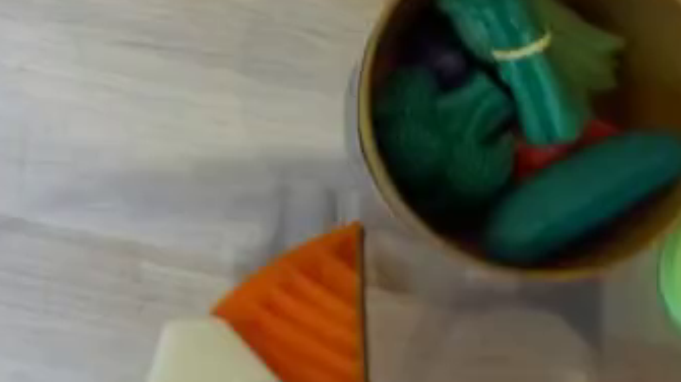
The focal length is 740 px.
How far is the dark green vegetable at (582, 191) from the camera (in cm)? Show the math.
Actual size ≈ 9.3 cm
Endpoints: (487, 251), (675, 134)
Size in pixels = √((675 - 487)² + (251 - 134)²) = 221 px
Depth = focal length × actual size / size in pixels = 740 × 9.3 / 221 = 31.1 cm
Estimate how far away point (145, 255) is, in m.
0.362
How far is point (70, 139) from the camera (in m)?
0.361
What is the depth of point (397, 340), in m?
0.373
